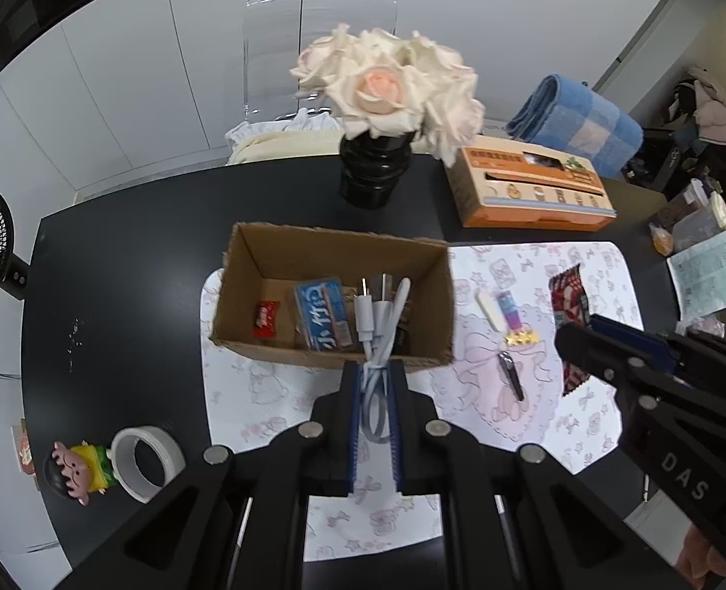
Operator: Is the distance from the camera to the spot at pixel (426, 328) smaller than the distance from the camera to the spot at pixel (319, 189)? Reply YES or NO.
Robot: YES
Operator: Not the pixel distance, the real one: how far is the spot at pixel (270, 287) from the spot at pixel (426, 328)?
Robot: Just about 0.193 m.
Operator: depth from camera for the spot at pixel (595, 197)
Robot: I'd say 0.432 m.
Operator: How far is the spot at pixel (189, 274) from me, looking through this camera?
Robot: About 0.366 m from the camera.
